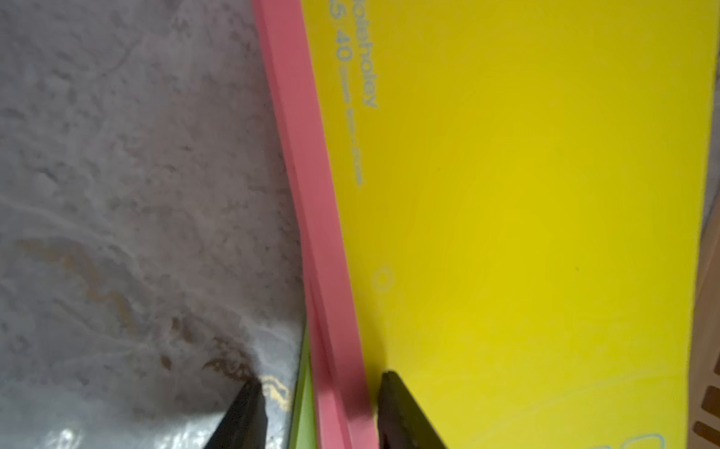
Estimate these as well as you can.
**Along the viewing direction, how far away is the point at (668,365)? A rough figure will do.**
About 14 cm.

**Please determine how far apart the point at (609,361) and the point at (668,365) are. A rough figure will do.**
About 3 cm.

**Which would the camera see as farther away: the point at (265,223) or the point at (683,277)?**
The point at (683,277).

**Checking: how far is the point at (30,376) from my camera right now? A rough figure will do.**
About 7 cm.

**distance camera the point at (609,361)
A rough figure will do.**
About 13 cm.

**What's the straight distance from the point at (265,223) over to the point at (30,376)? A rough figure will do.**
About 7 cm.

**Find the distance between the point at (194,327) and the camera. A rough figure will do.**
About 8 cm.

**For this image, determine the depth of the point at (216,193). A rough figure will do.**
About 8 cm.

